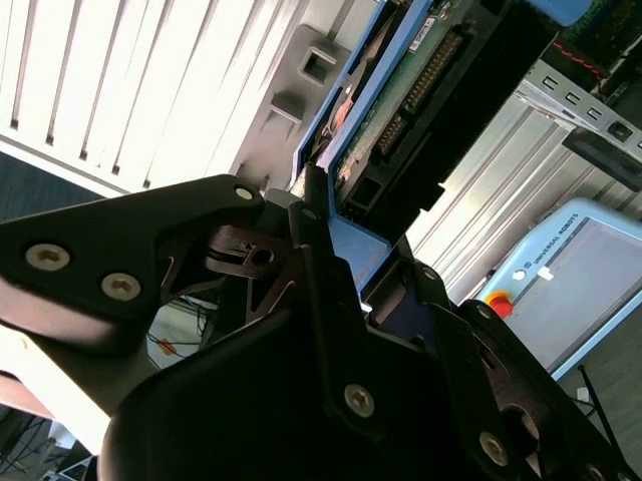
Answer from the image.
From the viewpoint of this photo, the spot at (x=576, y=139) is 13.1 in away.
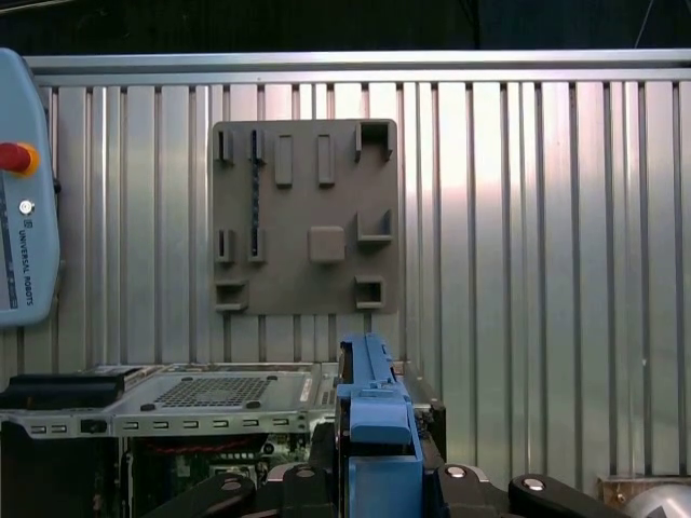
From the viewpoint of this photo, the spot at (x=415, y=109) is 19.2 in away.
